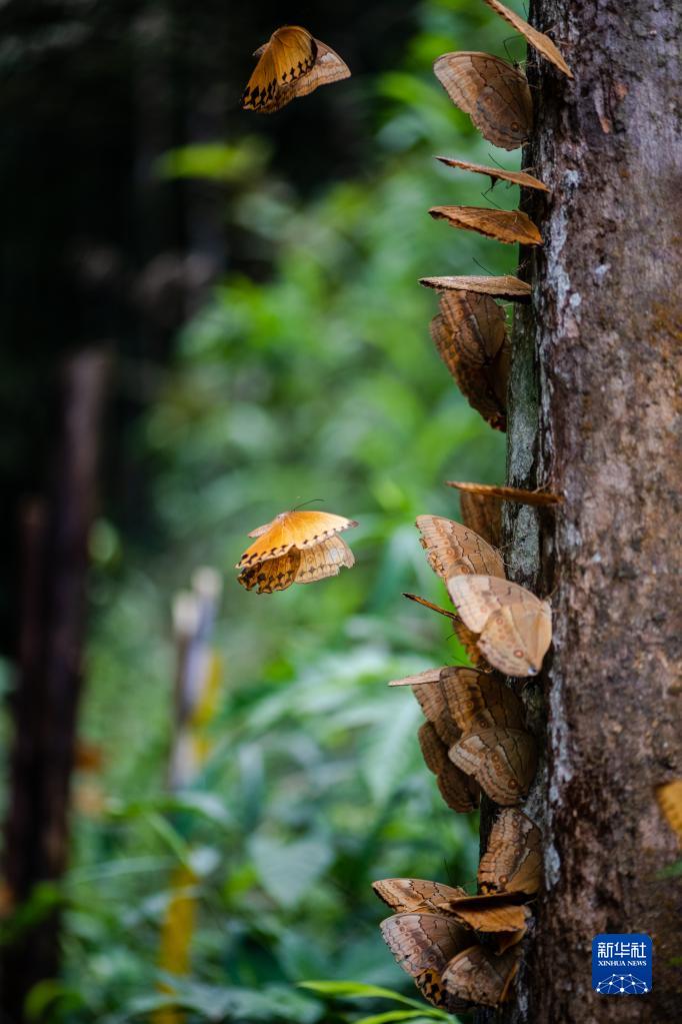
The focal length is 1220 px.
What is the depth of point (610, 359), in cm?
50.7
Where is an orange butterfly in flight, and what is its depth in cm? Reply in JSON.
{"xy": [296, 551], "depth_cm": 55.4}
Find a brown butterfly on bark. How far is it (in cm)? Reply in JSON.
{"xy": [475, 351], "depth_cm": 57.1}
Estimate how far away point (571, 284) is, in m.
0.52
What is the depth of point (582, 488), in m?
0.51
